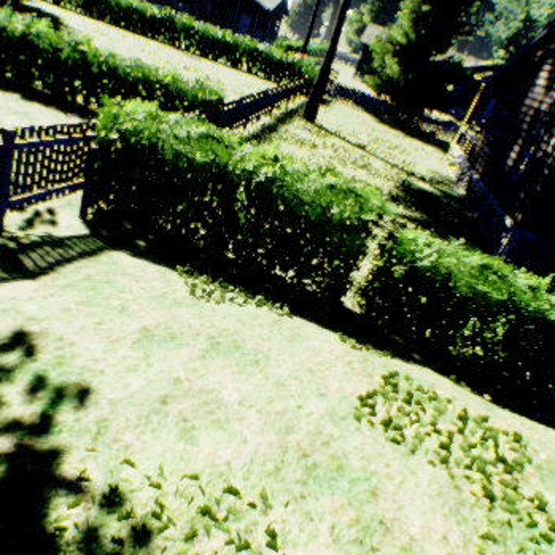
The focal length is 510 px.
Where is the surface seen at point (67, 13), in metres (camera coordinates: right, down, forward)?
(-15.32, -19.10, 36.67)

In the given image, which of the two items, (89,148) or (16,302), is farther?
(89,148)

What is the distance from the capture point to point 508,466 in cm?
461

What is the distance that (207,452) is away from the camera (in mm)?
3748

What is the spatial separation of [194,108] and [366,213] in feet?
28.9

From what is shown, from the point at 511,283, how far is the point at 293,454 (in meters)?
5.46

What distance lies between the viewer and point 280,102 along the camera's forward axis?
27.2 meters

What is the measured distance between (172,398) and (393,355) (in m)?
4.55

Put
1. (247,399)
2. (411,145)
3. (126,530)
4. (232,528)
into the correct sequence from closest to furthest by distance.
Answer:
(126,530)
(232,528)
(247,399)
(411,145)

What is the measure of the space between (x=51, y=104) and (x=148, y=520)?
15.2 m

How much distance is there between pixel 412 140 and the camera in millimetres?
33589

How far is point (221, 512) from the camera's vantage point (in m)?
3.27

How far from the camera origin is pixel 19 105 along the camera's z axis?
1406 cm

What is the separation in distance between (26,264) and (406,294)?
226 inches

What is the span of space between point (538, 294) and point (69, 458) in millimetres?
7379

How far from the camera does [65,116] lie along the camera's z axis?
1452 centimetres

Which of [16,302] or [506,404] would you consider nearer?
[16,302]

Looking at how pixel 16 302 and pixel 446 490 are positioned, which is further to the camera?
pixel 16 302

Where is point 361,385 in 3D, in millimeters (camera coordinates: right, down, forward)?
(896, 1179, 5554)

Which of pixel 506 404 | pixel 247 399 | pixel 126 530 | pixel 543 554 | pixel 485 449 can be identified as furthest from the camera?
pixel 506 404

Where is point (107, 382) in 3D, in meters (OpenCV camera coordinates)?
(-1.48, 0.91, 4.26)

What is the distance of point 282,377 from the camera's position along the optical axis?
5.17m

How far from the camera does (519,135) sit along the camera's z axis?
18.3 m
